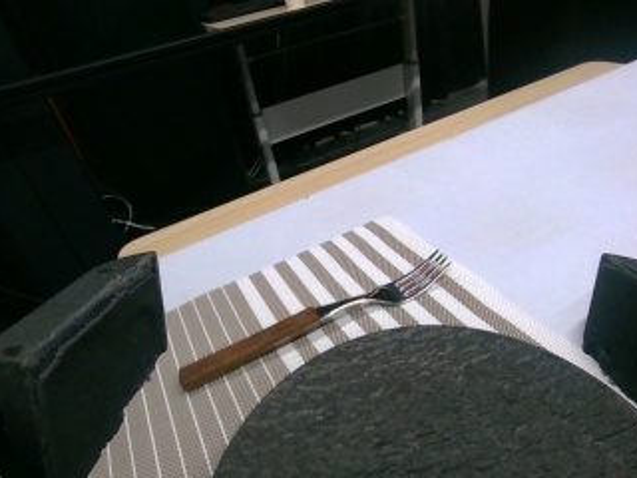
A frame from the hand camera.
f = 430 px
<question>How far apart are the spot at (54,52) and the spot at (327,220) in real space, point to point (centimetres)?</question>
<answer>roughly 106.8 cm</answer>
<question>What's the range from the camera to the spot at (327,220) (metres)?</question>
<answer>About 0.425 m.</answer>
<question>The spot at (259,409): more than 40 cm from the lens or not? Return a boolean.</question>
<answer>False</answer>
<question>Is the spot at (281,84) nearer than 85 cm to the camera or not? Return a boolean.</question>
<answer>False</answer>
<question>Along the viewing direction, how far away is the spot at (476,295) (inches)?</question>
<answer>Roughly 12.0 in from the viewpoint.</answer>
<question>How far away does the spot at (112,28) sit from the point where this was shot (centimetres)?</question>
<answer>Approximately 114.2 cm.</answer>
